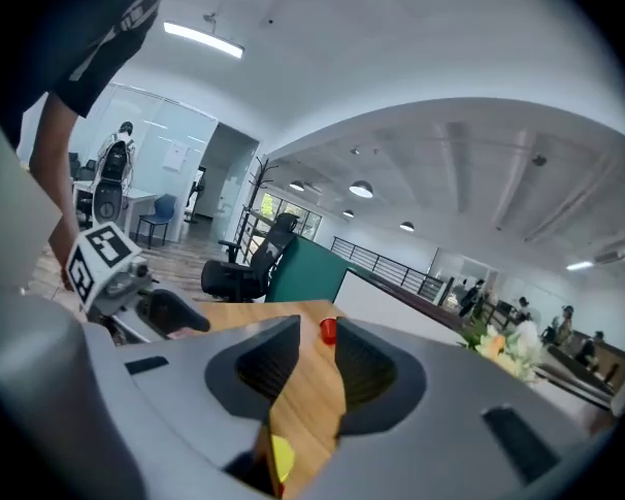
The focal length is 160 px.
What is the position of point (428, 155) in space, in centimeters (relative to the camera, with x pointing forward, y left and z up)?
(239.1, -236.9, 193.5)

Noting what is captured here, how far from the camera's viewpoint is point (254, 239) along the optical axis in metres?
2.534

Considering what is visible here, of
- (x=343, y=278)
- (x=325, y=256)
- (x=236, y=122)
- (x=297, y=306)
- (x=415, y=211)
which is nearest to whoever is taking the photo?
(x=297, y=306)

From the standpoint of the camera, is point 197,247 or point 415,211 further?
point 415,211

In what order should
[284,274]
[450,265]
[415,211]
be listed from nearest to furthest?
[284,274]
[450,265]
[415,211]

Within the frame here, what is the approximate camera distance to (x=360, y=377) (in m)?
0.075

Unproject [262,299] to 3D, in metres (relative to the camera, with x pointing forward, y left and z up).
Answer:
(1.549, 0.521, -0.516)

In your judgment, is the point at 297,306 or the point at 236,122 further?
the point at 236,122

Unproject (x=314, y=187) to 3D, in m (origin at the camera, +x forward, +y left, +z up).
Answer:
(5.523, -0.048, 2.348)

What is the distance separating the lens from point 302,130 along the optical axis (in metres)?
1.723

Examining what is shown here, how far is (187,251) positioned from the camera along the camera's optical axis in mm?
2217

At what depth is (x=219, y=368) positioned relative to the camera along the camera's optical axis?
0.042 meters

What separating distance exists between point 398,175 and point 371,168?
762mm

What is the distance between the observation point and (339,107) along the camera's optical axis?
1.227 metres

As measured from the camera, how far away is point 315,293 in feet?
3.265

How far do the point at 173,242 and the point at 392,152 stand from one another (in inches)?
187.59

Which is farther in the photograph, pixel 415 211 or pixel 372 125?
pixel 415 211

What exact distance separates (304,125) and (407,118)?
1417 mm

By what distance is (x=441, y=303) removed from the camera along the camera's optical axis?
3.985 meters

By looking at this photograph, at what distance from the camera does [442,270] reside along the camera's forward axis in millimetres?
4160

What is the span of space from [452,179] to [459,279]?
3142 mm

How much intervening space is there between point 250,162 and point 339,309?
118.30 inches

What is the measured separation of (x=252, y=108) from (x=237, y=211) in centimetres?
195.8
